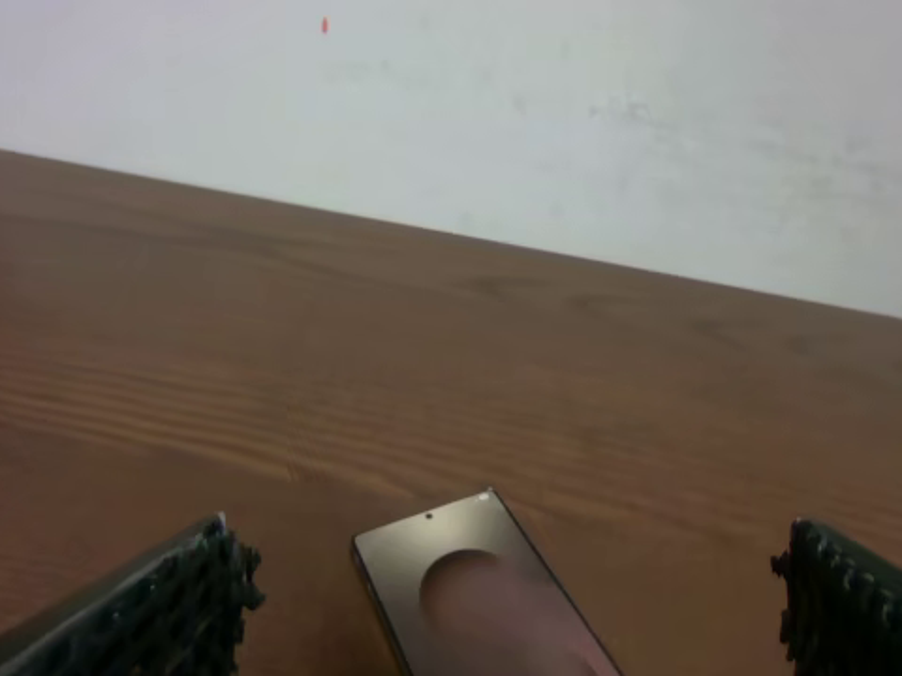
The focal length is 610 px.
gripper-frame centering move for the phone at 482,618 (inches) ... 0.8 to the left, then 5.8 down
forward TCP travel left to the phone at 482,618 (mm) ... 108
